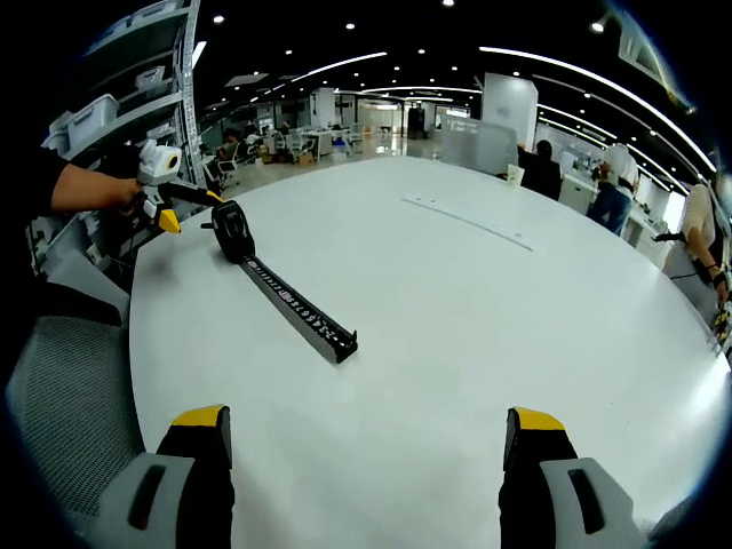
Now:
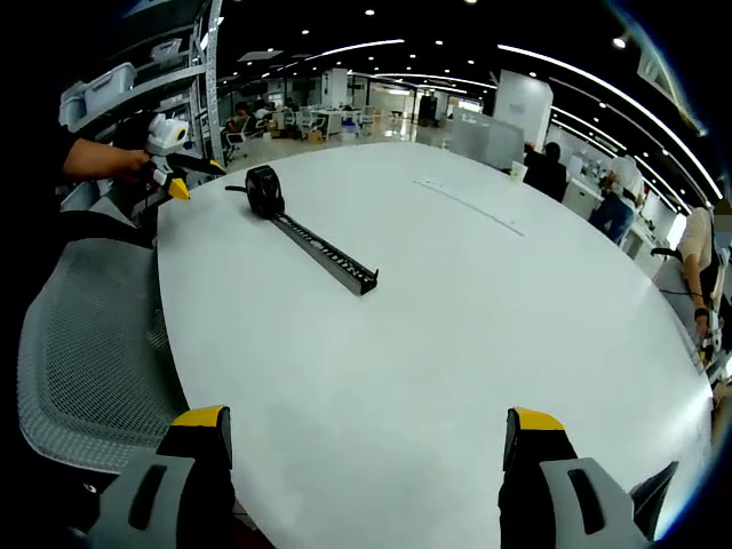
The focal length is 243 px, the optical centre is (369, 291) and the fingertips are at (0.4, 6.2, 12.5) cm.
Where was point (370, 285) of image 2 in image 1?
[348, 351]
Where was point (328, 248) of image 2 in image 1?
[299, 301]
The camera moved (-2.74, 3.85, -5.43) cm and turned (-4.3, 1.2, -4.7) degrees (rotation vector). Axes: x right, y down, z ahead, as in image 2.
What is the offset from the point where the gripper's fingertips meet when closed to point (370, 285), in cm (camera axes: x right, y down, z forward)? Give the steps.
Same point in image 1: (348, 351)
Lens distortion: small
With the camera's turn undone = (348, 351) rotated by (4.3, -1.2, 4.7) degrees = (339, 330)
Disparity in y = 330 − 285 = 45 px
Pixels from centre = 330 − 291 = 39 px
Depth = (focal length × move down − pixels from centre × move ahead) ÷ disparity = (243 × 3.85 − 39 × (-5.43)) ÷ 45 = (935.55 − (-211.77)) ÷ 45 = 1147.32 ÷ 45 = 25.5 cm
Right of the camera = (x − centre x) × depth ÷ focal length = (370 − 369) × 25.5 ÷ 243 = 0.1 cm
Down from the camera = (y − centre y) × depth ÷ focal length = (285 − 291) × 25.5 ÷ 243 = -0.6 cm
From the fingertips = (right, down, depth) − fingertips = (0.1, -0.6, 25.5) − (0.4, 6.2, 12.5) = (-0.3, -6.8, 13.0) cm
Would closing now pinch that exact spot? no
